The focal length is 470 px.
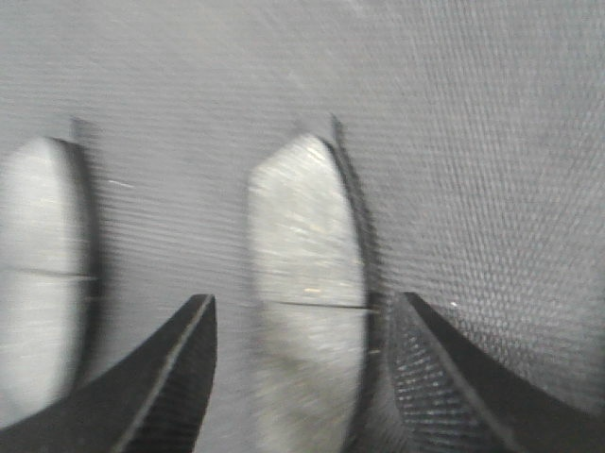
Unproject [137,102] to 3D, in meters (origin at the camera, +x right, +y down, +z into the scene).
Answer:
(-0.063, -0.042, 0.183)

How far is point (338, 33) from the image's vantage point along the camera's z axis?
0.155 metres

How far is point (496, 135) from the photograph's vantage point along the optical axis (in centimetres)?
13.9

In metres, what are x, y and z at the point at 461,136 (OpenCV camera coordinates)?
(0.049, -0.023, 0.142)

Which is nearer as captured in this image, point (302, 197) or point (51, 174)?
point (302, 197)

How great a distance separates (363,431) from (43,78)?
188 mm

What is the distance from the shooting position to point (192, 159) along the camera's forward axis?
0.175 metres

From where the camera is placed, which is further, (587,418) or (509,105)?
(509,105)

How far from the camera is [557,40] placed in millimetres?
133

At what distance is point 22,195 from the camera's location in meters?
0.202

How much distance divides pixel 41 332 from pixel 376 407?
13.9 centimetres

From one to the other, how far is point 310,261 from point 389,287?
0.026 metres

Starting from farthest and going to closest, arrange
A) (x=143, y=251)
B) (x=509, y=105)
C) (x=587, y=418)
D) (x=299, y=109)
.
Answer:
1. (x=143, y=251)
2. (x=299, y=109)
3. (x=509, y=105)
4. (x=587, y=418)

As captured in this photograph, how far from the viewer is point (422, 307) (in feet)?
0.354

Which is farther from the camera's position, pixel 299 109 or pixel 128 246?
pixel 128 246

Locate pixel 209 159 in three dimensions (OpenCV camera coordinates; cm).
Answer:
(-3.4, -1.9, 17.2)

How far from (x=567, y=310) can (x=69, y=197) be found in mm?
176

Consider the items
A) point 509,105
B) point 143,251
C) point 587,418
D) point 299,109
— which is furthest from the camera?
point 143,251

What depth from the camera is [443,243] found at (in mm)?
144

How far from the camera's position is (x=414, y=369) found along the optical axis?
10.2cm

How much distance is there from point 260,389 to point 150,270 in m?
0.061

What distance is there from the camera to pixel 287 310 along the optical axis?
155 millimetres

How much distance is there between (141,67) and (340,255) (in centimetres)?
10.8
